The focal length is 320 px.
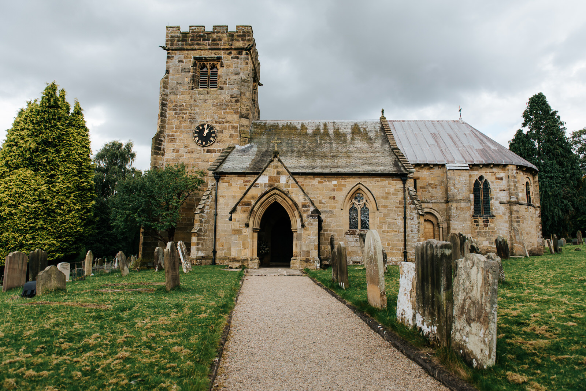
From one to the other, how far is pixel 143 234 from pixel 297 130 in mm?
12147

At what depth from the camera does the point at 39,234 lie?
17891 mm

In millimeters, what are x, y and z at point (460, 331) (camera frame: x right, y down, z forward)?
(2116, 1719, 3996)

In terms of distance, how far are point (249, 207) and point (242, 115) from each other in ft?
28.0

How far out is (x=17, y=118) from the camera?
19141 millimetres

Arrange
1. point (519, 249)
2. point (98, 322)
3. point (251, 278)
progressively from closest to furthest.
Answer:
point (98, 322)
point (251, 278)
point (519, 249)

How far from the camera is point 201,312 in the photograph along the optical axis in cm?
656

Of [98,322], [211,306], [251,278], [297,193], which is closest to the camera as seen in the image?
[98,322]

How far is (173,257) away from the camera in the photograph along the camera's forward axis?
9.09 m

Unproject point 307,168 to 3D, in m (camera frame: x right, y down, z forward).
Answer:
(0.85, -1.55, 18.56)

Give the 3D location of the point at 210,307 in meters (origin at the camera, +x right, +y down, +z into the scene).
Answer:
(-1.83, 2.47, 7.01)

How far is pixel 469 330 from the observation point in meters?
3.88

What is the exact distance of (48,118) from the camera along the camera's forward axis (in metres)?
19.6

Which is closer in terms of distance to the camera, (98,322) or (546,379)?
(546,379)

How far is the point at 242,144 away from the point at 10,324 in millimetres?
16869

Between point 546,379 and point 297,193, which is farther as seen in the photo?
point 297,193

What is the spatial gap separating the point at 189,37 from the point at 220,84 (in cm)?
407

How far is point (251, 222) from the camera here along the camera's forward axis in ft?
51.5

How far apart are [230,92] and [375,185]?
38.4 ft

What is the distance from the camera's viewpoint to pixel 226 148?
20422mm

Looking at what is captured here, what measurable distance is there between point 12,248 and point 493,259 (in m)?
22.5

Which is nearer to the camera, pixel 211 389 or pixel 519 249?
pixel 211 389

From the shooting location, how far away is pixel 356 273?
12906 mm
